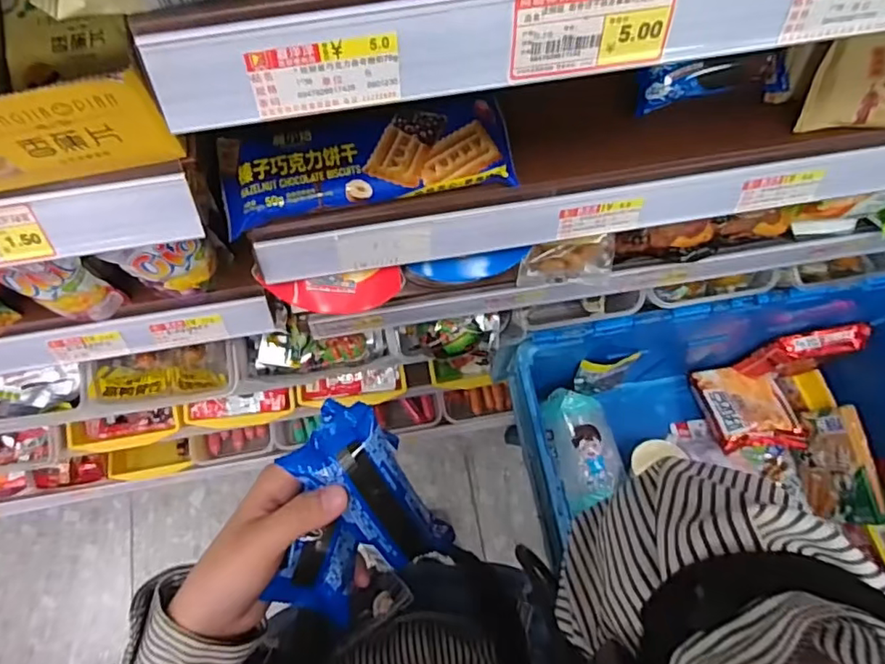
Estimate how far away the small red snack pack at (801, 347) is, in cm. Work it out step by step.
Edge pixels: (733, 366), (871, 334)
Physical size ~ 21.4 cm
Size in pixels = sqrt((871 - 733)**2 + (366 - 334)**2) = 142 px
Focal length ~ 580 px
Depth = focal length * physical size / size in pixels = 580 * 21.4 / 142 = 87.4 cm
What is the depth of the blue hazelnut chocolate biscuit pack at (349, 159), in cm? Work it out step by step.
Edge pixels: (219, 190), (507, 134)
Physical size ~ 20.9 cm
Size in pixels = sqrt((507 - 219)**2 + (190 - 134)**2) = 293 px
Depth = focal length * physical size / size in pixels = 580 * 20.9 / 293 = 41.4 cm
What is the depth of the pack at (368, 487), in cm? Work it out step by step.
Edge pixels: (312, 431), (451, 555)
Physical size ~ 10.7 cm
Size in pixels = sqrt((451 - 312)**2 + (555 - 431)**2) = 186 px
Depth = focal length * physical size / size in pixels = 580 * 10.7 / 186 = 33.4 cm
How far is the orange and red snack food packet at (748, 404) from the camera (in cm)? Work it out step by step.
Edge pixels: (691, 376), (804, 446)
Physical size ~ 20.9 cm
Size in pixels = sqrt((804 - 691)**2 + (446 - 376)**2) = 133 px
Depth = focal length * physical size / size in pixels = 580 * 20.9 / 133 = 91.1 cm
